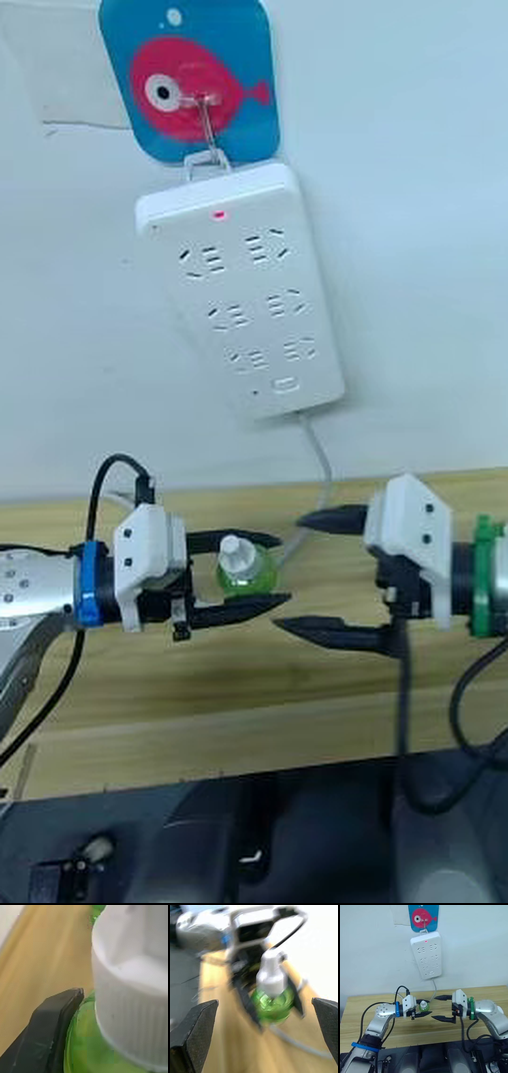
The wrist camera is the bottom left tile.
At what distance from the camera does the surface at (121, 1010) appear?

It's 57 millimetres away.

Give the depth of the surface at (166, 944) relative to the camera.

Roughly 54 millimetres from the viewpoint.

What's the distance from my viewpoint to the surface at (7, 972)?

307 millimetres from the camera.

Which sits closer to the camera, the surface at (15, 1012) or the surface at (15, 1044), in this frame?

the surface at (15, 1044)

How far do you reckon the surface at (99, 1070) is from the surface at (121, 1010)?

approx 14 millimetres

